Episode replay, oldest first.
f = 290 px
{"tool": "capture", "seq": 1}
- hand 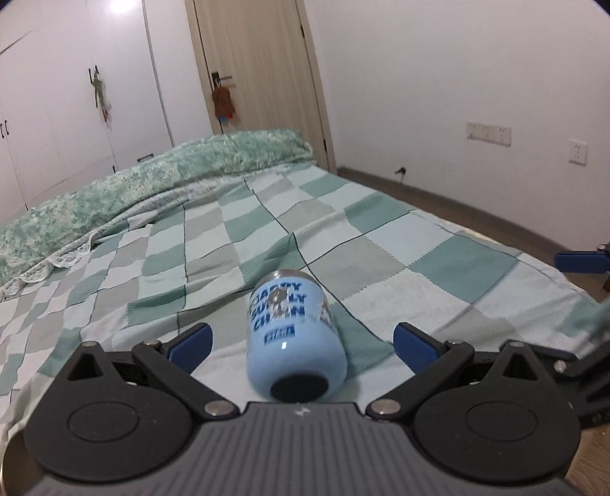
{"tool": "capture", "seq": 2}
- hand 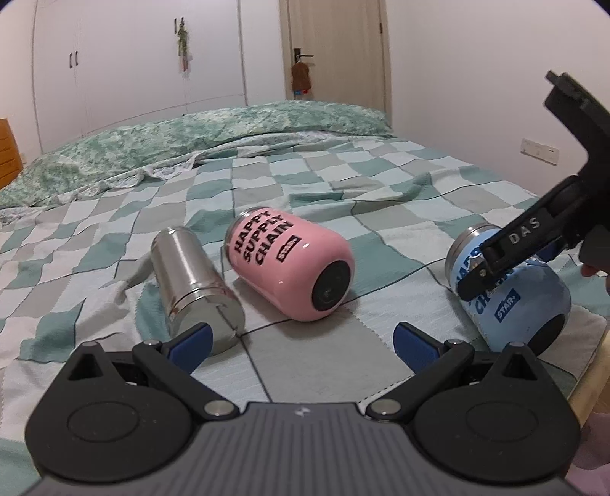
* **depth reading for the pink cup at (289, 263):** 0.21 m
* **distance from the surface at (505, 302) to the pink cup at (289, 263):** 0.16 m
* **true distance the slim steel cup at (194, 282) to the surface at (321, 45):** 2.23 m
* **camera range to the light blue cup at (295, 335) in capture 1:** 0.20 m
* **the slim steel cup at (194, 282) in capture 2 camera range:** 0.21 m
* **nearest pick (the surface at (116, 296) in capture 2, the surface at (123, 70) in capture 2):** The surface at (116, 296) in capture 2
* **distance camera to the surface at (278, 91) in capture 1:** 1.89 m
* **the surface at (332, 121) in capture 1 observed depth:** 2.15 m
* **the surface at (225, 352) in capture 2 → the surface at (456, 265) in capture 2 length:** 0.21 m
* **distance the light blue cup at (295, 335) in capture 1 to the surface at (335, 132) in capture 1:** 2.24 m
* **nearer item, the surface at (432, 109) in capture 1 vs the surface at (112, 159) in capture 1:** The surface at (432, 109) in capture 1
